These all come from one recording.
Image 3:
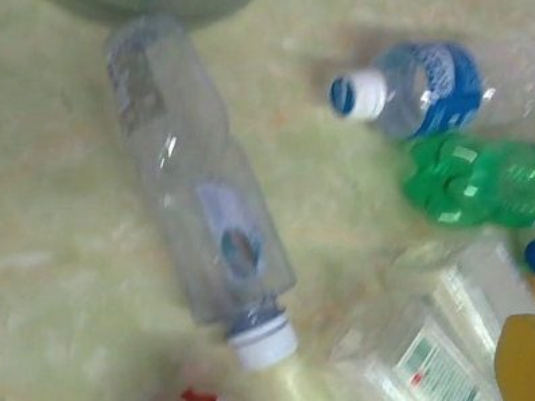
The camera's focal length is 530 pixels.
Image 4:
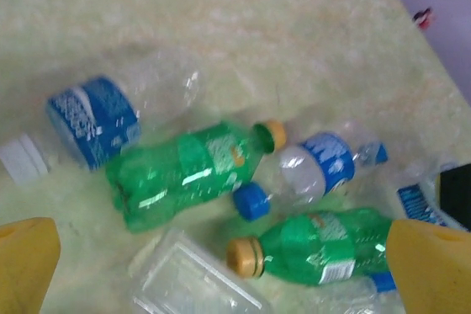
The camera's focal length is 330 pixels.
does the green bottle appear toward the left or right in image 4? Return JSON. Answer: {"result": "right"}
